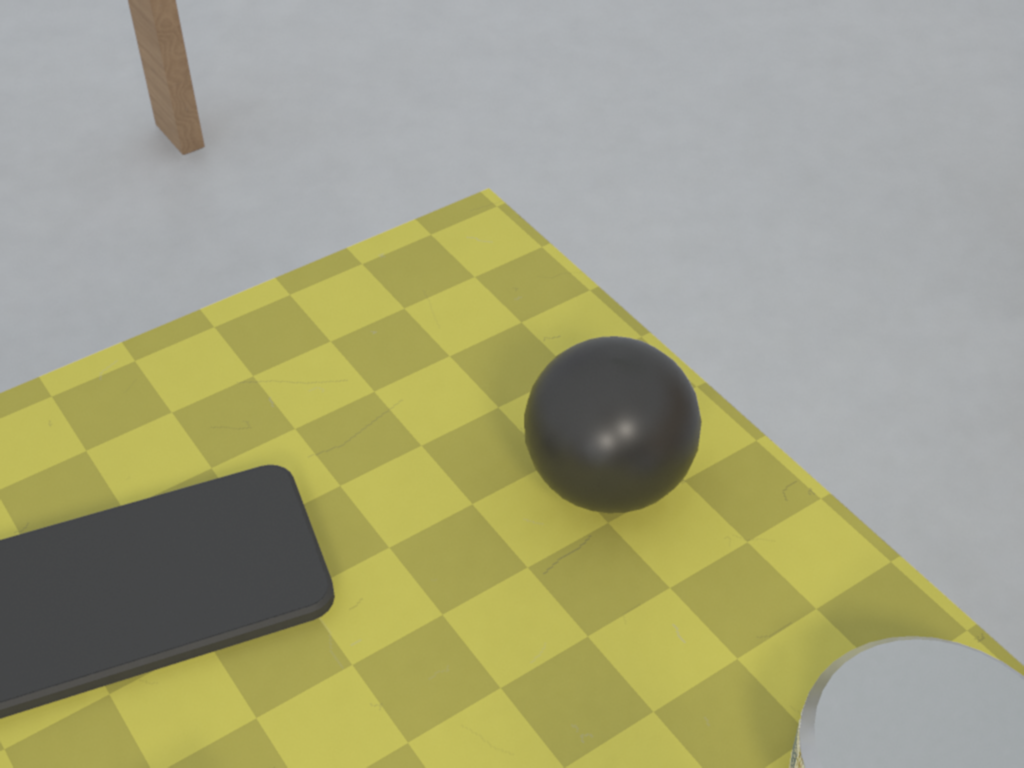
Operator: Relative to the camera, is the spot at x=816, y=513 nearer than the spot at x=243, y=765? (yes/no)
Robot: no
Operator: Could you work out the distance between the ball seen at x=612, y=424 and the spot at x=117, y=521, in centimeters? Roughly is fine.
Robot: About 19 cm.
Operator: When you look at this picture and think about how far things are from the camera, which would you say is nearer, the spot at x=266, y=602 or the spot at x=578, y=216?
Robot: The closer one is the spot at x=266, y=602.
